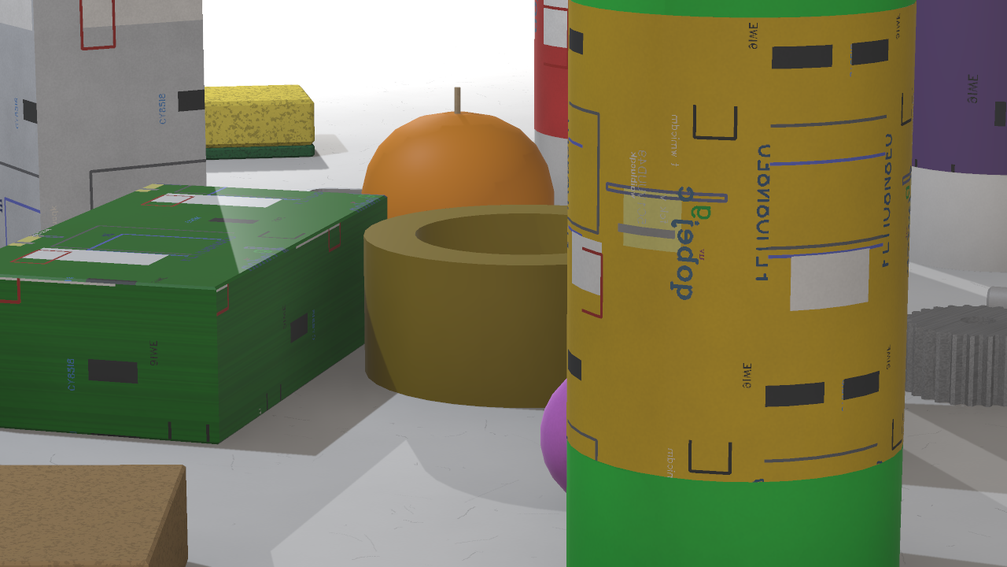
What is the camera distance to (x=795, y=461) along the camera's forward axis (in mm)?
698

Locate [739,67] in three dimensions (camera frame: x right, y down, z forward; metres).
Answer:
(0.057, -0.052, 0.677)

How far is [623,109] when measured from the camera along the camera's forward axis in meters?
0.691

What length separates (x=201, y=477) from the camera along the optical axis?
848 mm

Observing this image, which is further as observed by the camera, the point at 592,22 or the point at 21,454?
the point at 21,454

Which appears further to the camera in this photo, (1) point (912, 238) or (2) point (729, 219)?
(1) point (912, 238)

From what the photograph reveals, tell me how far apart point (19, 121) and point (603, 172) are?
0.450 meters

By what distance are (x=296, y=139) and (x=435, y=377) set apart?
50.7cm

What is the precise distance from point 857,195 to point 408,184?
1.323ft

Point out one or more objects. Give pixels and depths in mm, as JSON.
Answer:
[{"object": "box", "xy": [180, 309], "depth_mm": 879}]

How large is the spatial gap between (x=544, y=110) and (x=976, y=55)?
0.205 metres

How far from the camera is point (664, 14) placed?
2.230 feet

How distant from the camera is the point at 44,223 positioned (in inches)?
42.89

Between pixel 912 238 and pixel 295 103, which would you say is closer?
pixel 912 238

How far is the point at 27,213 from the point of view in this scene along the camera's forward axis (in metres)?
1.098

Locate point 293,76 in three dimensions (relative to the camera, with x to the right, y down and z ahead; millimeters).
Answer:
(-128, -127, 1728)

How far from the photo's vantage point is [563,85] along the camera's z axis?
1228mm

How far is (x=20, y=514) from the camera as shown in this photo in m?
0.714
